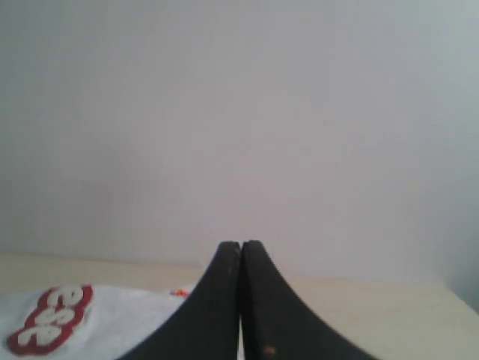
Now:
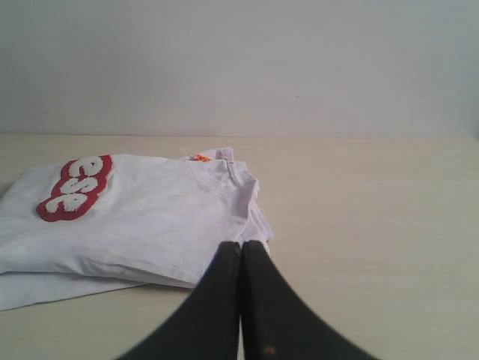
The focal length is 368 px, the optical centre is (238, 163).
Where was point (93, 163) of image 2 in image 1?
[72, 293]
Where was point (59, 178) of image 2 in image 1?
[35, 307]
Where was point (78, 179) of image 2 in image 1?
[55, 310]
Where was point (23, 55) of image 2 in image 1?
[26, 180]
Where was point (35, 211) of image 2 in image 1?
[5, 342]
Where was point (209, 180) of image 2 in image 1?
hidden
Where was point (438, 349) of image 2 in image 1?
out of view
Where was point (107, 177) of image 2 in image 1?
[85, 309]
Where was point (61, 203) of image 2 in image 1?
[34, 335]
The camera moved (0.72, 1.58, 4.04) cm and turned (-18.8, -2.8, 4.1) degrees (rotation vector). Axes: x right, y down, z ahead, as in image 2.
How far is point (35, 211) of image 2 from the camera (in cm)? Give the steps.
In image 1: (5, 342)
Lens distortion: small
Without the rotation = (5, 342) rotated by (18.8, 2.8, -4.1) degrees = (58, 220)
Shift in x = 58 - 35 = 23 px
Pixels from centre = 58 - 238 = -180 px
Depth = (focal length * move right - pixels from centre * move ahead) / shift = (368 * 0.72 - (-180) * 4.04) / 23 = (264.96 - (-727.2)) / 23 = 992.16 / 23 = 43.1 cm
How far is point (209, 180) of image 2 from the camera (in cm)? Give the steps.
In image 1: hidden, so can't triangulate
Depth ~ 53.4 cm
